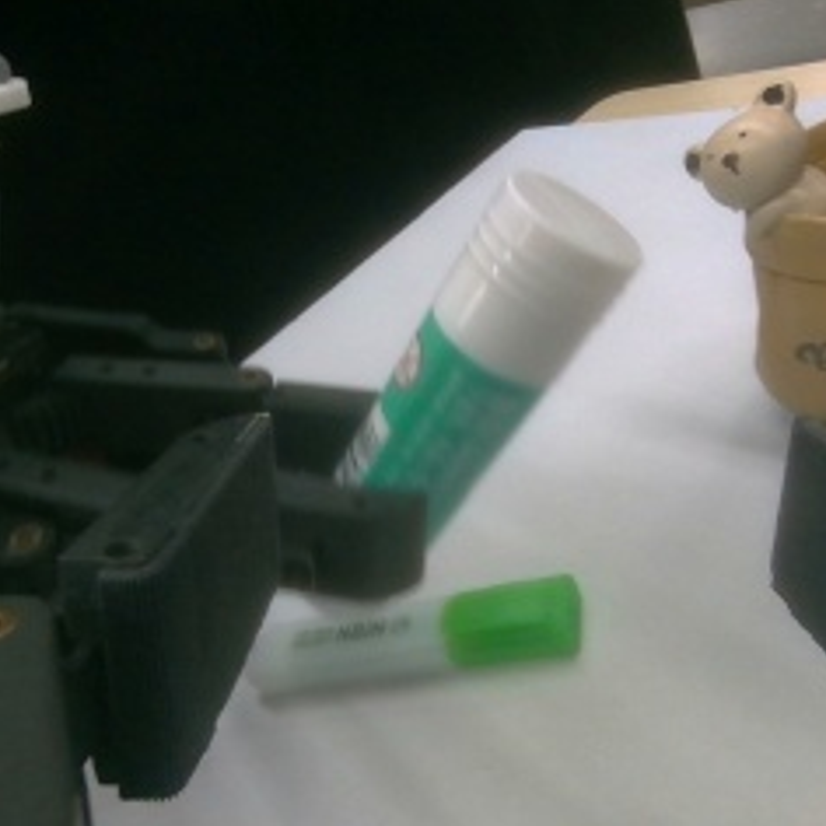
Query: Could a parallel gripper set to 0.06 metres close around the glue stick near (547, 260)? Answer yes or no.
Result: yes
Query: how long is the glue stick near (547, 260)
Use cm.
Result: 5.8 centimetres
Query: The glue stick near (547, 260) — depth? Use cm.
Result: 11.3 centimetres
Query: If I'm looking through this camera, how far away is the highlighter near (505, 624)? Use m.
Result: 0.227 metres
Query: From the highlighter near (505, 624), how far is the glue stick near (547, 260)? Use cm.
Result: 14.2 centimetres
